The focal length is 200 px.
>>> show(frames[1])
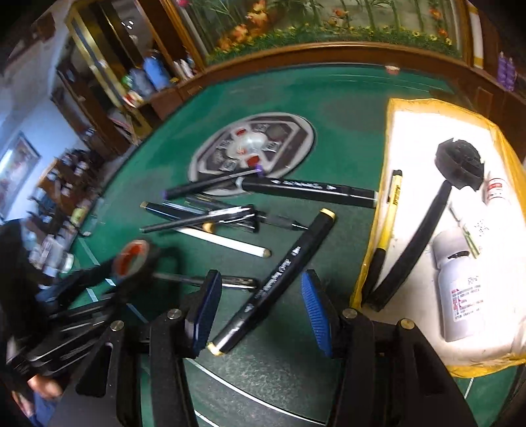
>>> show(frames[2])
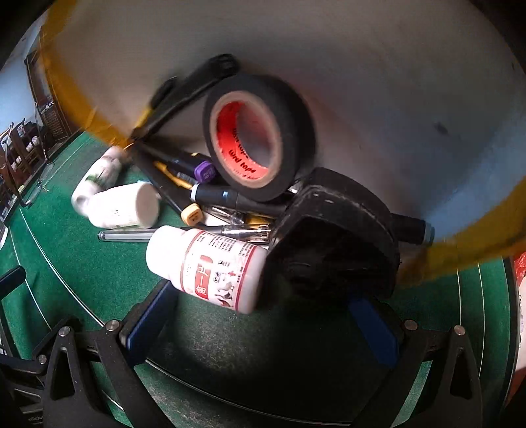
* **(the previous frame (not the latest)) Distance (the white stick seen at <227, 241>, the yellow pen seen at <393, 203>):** 15.6 centimeters.
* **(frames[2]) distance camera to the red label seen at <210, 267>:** 8.6 centimeters.
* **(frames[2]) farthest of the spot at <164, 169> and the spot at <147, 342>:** The spot at <164, 169>.
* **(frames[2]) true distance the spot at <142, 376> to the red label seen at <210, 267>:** 8.6 centimeters.
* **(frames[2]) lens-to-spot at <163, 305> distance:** 9.2 centimeters.
